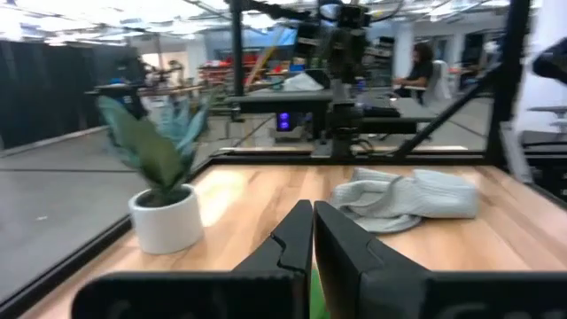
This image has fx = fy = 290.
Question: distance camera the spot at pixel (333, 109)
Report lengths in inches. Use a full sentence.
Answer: The spot at pixel (333, 109) sits 28.2 inches from the camera.

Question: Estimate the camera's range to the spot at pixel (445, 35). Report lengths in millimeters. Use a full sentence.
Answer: The spot at pixel (445, 35) has a depth from the camera of 4356 millimeters.

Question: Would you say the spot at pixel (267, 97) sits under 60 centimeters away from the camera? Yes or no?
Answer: no

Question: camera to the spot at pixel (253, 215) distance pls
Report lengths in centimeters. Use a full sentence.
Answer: The estimated depth of the spot at pixel (253, 215) from the camera is 56.9 centimeters.

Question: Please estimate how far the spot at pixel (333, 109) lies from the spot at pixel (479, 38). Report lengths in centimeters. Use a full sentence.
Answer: From the spot at pixel (333, 109) to the spot at pixel (479, 38) it is 487.5 centimeters.

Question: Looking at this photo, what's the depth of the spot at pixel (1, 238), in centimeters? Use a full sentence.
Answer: The spot at pixel (1, 238) appears at a camera distance of 217.5 centimeters.

